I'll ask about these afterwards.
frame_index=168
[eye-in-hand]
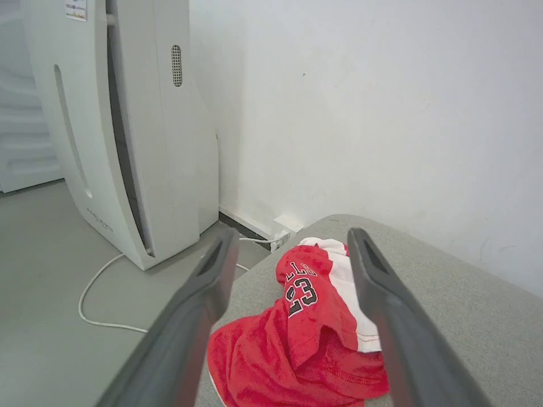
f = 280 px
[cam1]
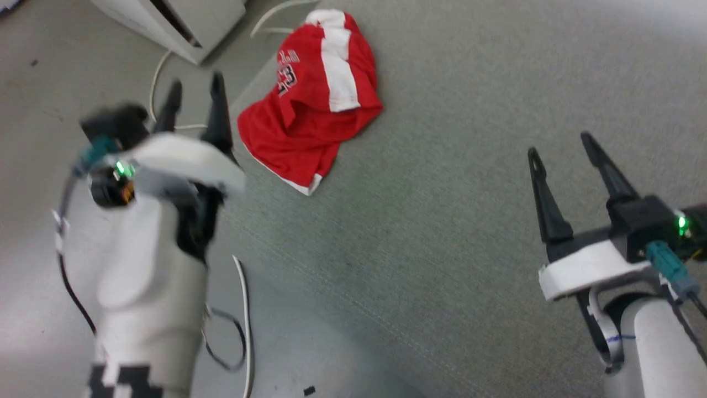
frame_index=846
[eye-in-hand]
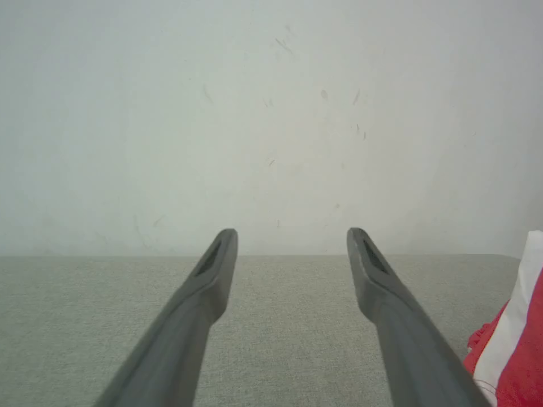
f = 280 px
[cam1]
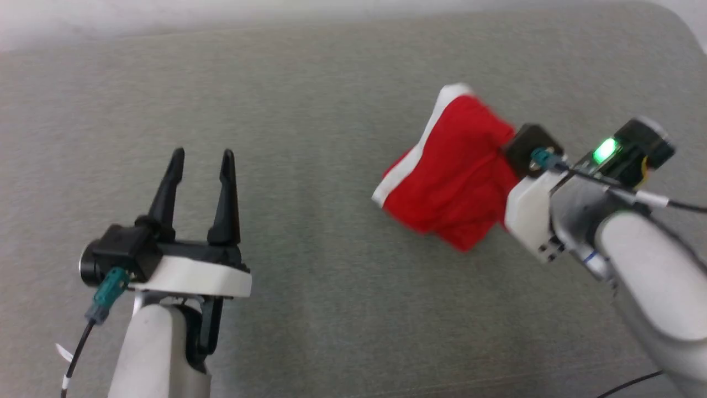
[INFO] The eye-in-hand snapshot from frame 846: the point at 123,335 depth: 26.1 cm
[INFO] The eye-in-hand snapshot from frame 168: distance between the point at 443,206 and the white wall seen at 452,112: 20.0 cm
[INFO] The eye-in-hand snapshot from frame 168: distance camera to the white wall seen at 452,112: 51.4 cm
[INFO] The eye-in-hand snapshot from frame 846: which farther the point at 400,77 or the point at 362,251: the point at 400,77
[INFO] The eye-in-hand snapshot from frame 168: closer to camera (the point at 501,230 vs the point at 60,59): the point at 501,230
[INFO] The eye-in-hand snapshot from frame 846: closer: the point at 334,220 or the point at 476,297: the point at 476,297
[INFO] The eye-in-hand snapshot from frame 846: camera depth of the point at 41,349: 24.2 cm
